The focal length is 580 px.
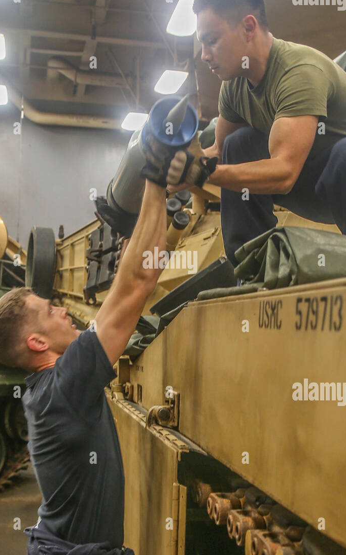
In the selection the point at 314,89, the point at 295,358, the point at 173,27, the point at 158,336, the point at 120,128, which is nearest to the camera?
the point at 295,358

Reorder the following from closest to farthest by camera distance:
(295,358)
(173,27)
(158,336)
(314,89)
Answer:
1. (295,358)
2. (314,89)
3. (158,336)
4. (173,27)

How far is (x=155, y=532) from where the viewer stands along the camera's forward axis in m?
2.30

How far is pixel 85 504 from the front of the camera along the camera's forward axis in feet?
6.83

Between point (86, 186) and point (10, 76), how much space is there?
9.30 feet

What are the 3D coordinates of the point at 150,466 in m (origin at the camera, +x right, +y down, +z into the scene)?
(-0.09, 0.79, 2.42)

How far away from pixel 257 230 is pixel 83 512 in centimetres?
127

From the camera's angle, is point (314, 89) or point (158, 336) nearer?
point (314, 89)

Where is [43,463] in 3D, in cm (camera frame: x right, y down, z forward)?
(-48, 69, 214)

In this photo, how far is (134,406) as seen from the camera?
3.13 metres

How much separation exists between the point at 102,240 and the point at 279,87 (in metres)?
4.04

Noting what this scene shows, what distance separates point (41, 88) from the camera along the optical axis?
12.7 metres

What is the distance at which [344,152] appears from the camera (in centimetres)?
196

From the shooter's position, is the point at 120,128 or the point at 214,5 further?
the point at 120,128

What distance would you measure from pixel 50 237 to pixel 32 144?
5.54 meters

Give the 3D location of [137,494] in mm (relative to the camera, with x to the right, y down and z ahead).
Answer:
(-161, 993, 2640)

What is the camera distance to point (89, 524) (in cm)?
207

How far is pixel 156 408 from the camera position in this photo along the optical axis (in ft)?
7.67

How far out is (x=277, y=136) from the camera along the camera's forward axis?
1892 millimetres

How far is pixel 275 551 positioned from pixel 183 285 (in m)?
1.46

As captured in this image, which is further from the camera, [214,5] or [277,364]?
[214,5]

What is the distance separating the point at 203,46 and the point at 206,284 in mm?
1016

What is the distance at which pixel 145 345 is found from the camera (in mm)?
2986
